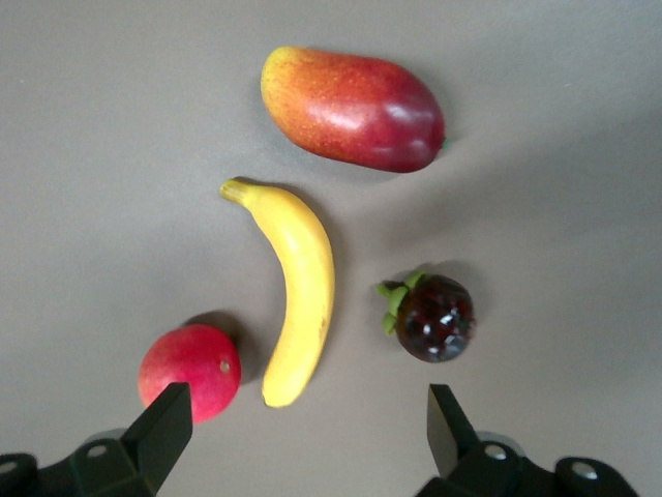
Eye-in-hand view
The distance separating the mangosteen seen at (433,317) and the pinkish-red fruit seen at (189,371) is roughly 18.0 centimetres.
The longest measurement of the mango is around 11.6 centimetres.
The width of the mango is 6.1 centimetres.
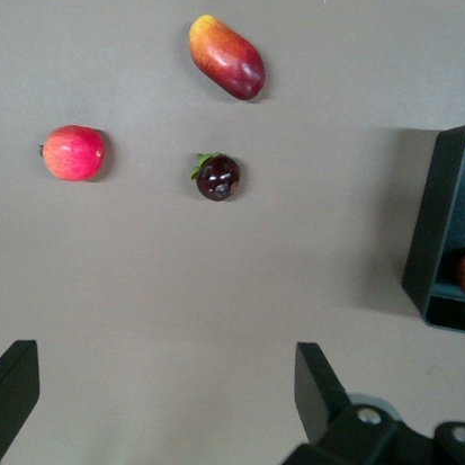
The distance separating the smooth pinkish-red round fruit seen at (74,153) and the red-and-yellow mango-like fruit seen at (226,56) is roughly 22.7 centimetres.
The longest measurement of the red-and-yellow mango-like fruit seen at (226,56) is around 11.8 centimetres.
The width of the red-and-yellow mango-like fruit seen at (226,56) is 6.3 centimetres.
